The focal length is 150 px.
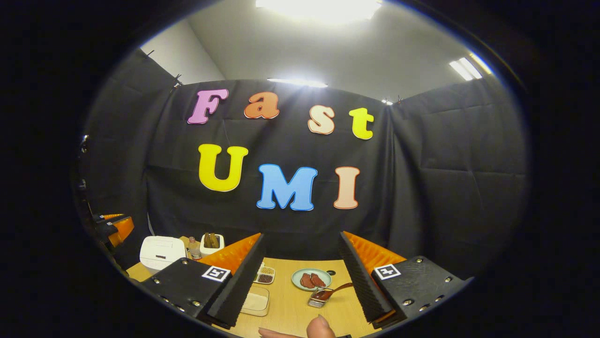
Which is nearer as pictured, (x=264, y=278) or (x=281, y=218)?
(x=264, y=278)

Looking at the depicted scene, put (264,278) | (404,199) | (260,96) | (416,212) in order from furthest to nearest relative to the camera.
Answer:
(260,96) → (404,199) → (416,212) → (264,278)

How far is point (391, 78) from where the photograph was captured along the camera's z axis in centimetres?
188.0

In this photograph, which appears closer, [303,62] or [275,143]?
[275,143]

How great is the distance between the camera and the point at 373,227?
2.991 ft

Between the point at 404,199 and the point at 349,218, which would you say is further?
the point at 349,218

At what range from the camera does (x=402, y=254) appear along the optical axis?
0.626m

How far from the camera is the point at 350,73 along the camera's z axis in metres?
2.105

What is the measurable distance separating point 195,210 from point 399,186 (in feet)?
4.392

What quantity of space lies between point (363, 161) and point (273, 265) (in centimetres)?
94.5

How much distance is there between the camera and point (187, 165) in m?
0.767

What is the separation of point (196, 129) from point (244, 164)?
446 mm

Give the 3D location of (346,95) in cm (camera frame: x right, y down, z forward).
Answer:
(36.4, -69.6, 102.3)

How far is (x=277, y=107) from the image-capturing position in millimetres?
902

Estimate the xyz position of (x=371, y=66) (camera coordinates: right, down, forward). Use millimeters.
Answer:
(1213, -2049, 1746)

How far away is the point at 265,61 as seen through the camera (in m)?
1.927

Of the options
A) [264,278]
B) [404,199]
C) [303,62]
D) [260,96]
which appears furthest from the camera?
[303,62]

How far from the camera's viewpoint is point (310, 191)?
91.8 cm

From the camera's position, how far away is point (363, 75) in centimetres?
207.2

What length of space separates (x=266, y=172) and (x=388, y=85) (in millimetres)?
3004

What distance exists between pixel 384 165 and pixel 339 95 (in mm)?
693

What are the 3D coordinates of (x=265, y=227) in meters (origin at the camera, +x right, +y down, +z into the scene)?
(-0.224, 0.391, 0.865)

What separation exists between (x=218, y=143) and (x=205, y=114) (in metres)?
0.278
